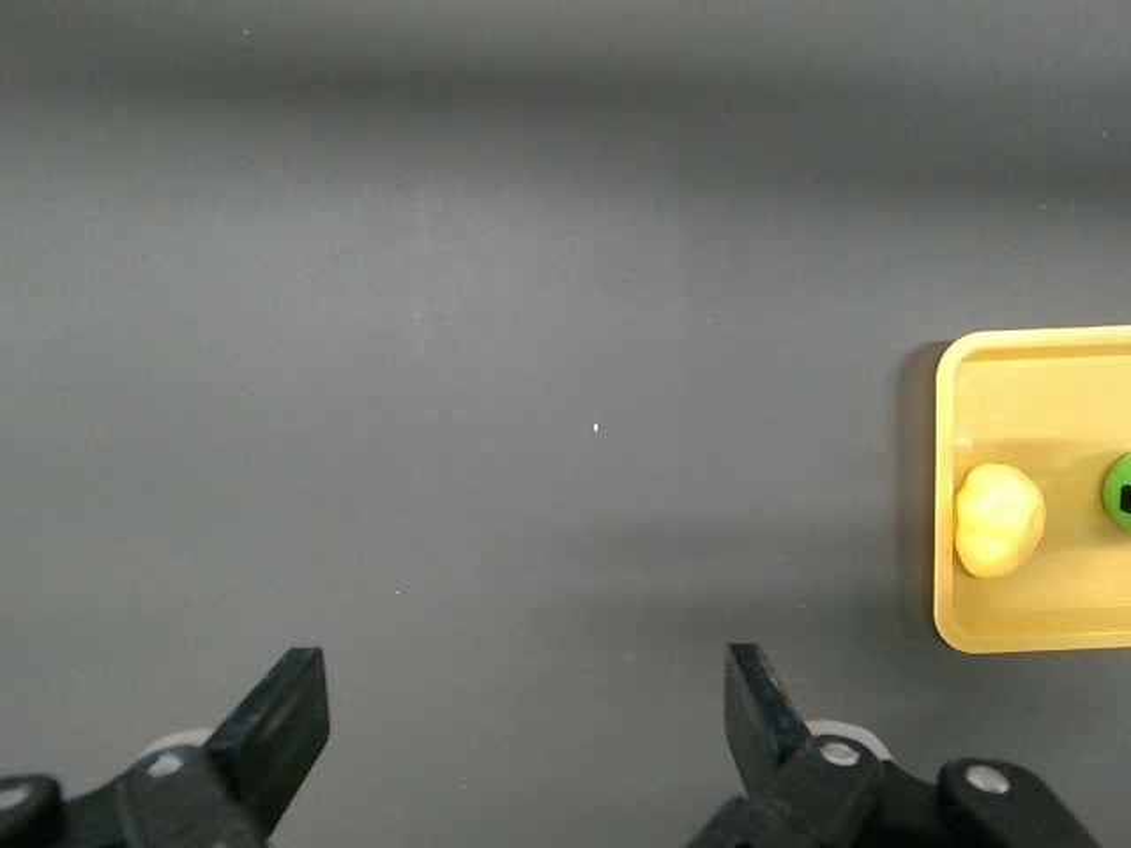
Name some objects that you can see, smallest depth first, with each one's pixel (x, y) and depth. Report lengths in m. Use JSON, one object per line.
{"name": "yellow toy lemon", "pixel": [1001, 514], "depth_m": 0.526}
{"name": "yellow plastic tray", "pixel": [1055, 405], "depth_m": 0.568}

